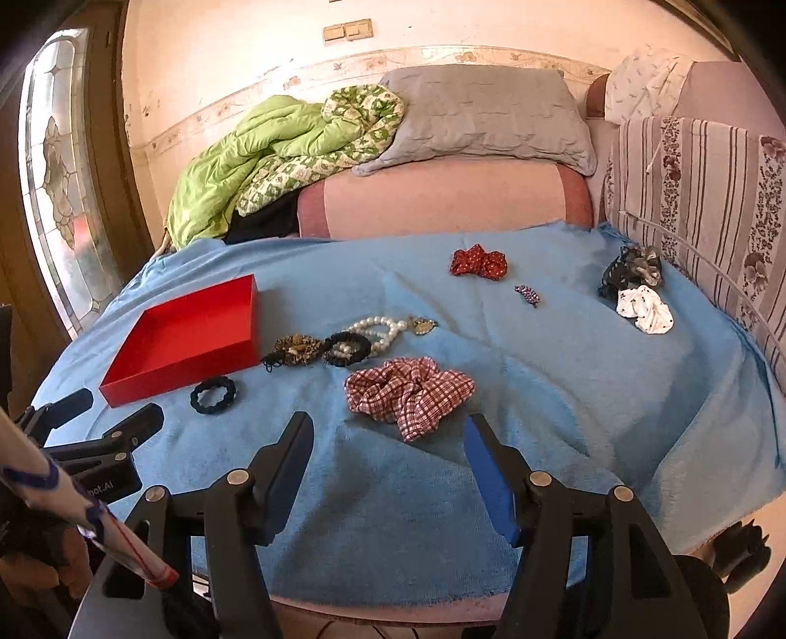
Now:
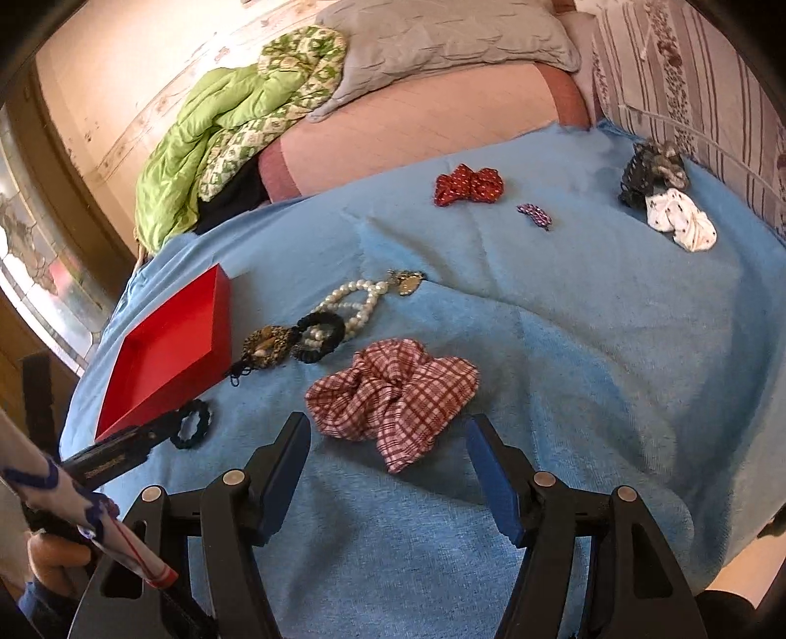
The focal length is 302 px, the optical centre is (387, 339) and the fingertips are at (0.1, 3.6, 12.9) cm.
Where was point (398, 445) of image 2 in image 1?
[416, 419]
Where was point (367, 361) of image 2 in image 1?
[395, 367]
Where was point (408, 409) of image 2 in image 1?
[427, 394]
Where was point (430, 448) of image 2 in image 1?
[437, 425]
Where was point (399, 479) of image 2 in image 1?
[411, 446]
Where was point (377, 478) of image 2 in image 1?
[393, 444]
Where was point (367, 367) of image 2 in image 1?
[395, 370]
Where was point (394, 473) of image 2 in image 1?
[408, 441]
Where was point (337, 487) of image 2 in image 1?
[360, 449]
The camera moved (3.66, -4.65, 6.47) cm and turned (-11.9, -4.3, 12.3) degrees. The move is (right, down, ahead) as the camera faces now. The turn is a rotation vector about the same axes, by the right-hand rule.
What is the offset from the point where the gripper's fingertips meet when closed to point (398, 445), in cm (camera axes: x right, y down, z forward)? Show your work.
In image 1: (416, 419)
Lens distortion: small
With the camera's turn undone = (416, 419) rotated by (11.9, 4.3, -12.3) degrees = (447, 345)
Shift in y = 345 − 445 = -100 px
Pixels from centre = 345 − 339 = 6 px
Depth = (focal length × move down − pixels from centre × move ahead) ÷ shift = (302 × (-4.65) − 6 × 6.47) ÷ (-100) = (-1404.3 − 38.82) ÷ (-100) = -1443.12 ÷ (-100) = 14.4 cm
Right of the camera ≈ 0.5 cm
Down from the camera ≈ 5.3 cm
From the fingertips = (right, down, depth) − fingertips = (0.5, 5.3, 14.4) − (0.1, 3.6, 12.9) = (0.4, 1.7, 1.5) cm
Between the fingers? no
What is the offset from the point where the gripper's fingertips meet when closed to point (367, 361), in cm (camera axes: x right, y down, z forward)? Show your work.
In image 1: (395, 367)
Lens distortion: small
With the camera's turn undone = (395, 367) rotated by (11.9, 4.3, -12.3) degrees = (417, 300)
Shift in y = 300 − 361 = -61 px
Pixels from centre = 300 − 339 = -39 px
Depth = (focal length × move down − pixels from centre × move ahead) ÷ shift = (302 × (-4.65) − (-39) × 6.47) ÷ (-61) = (-1404.3 − (-252.33)) ÷ (-61) = -1151.97 ÷ (-61) = 18.9 cm
Right of the camera = (x − centre x) × depth ÷ focal length = (367 − 387) × 18.9 ÷ 302 = -1.3 cm
Down from the camera = (y − centre y) × depth ÷ focal length = (361 − 339) × 18.9 ÷ 302 = 1.4 cm
From the fingertips = (right, down, depth) − fingertips = (-1.3, 1.4, 18.9) − (0.1, 3.6, 12.9) = (-1.4, -2.2, 6.0) cm
Between the fingers? no
